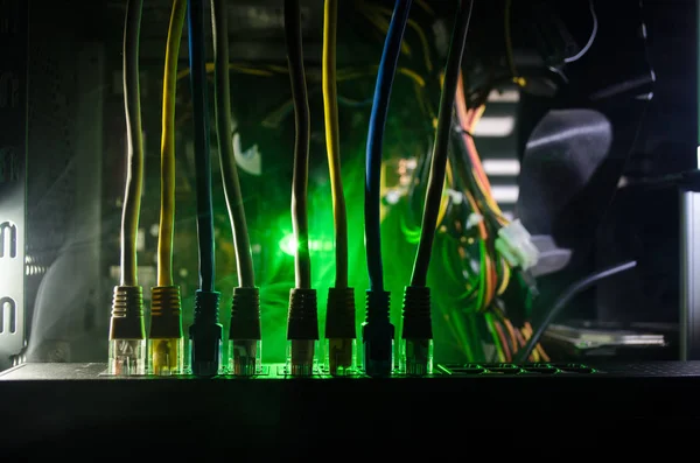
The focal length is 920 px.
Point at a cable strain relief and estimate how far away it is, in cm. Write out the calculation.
Position in the image: (166, 313)
Endpoints: (166, 286), (166, 338)
Span in the image = 338 - 286 = 52 px
Actual span ≈ 1.9 cm
Depth = focal length · actual span / span in the image = 920 · 1.9 / 52 = 33.6 cm
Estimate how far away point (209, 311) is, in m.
0.329
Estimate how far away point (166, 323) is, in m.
0.333
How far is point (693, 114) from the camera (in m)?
0.387
